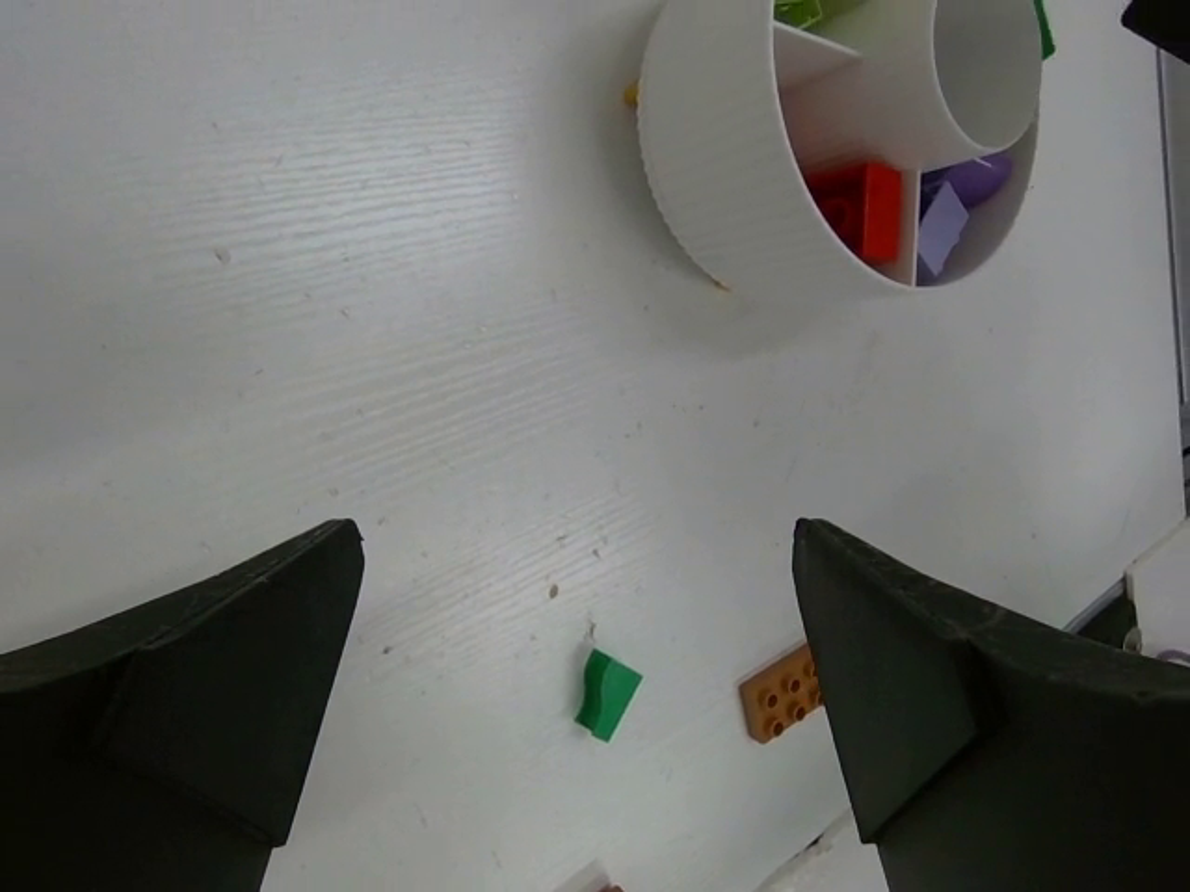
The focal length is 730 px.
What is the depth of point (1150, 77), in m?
0.521
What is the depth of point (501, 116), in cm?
27.4
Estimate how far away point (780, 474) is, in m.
0.364
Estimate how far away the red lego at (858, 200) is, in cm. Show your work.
Physical size ≈ 3.5 cm
Edges: (851, 166), (871, 262)
Size in the image = sqrt((871 - 851)^2 + (262 - 166)^2) = 98 px
Distance = focal length * physical size / size in the image = 730 * 3.5 / 98 = 26.1 cm
